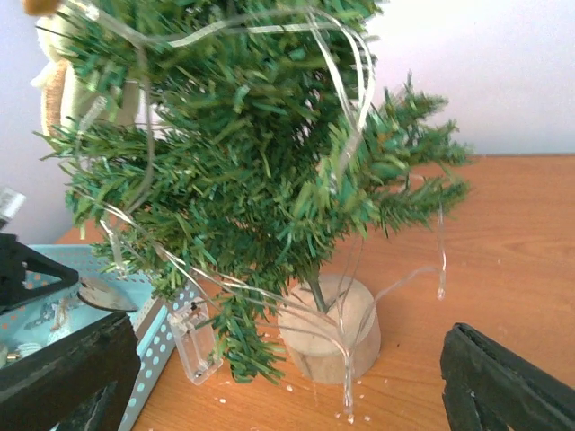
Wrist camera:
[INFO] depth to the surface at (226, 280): 186 mm
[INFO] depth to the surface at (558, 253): 371 mm
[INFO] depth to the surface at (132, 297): 486 mm
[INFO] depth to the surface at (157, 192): 184 mm
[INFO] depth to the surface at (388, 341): 345 mm
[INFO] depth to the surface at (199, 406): 343 mm
